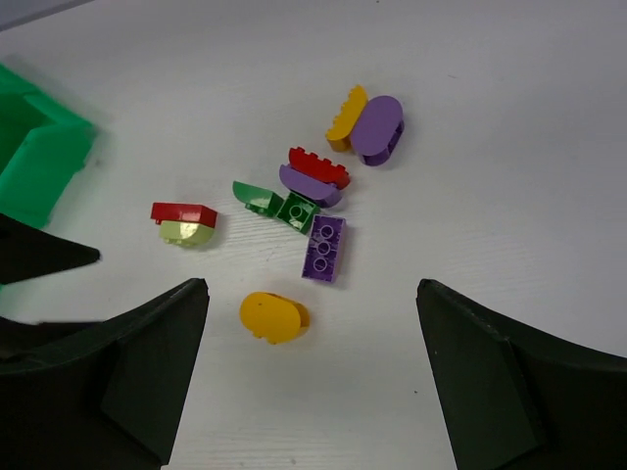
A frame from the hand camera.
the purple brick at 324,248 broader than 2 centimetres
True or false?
true
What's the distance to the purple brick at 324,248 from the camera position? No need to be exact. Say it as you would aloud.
thirty-eight centimetres
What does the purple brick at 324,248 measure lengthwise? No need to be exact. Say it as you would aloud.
six centimetres
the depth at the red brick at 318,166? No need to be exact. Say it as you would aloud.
thirty-eight centimetres
